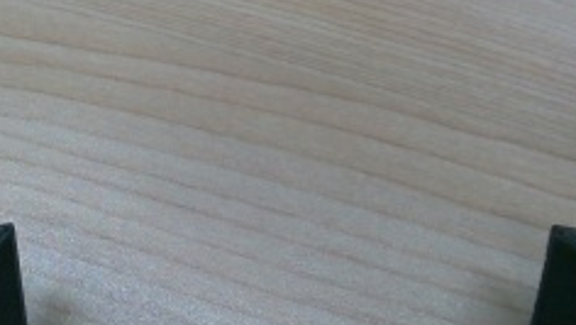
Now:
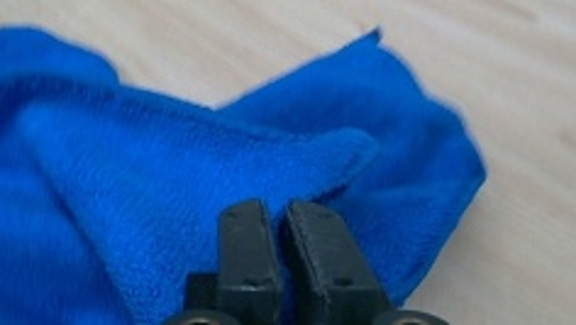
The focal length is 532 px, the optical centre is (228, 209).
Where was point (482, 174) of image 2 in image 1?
out of view
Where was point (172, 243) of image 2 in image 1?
out of view
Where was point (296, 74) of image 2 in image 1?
out of view
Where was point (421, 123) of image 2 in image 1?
out of view
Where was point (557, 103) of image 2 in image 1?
out of view
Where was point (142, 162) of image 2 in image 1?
out of view
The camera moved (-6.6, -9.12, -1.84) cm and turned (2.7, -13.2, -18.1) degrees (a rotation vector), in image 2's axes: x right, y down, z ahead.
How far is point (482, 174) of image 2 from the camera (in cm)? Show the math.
Match in image 1: out of view, so can't triangulate
Estimated depth ≈ 17.6 cm
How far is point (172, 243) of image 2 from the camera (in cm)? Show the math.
Match in image 1: out of view, so can't triangulate
Estimated depth ≈ 12.7 cm
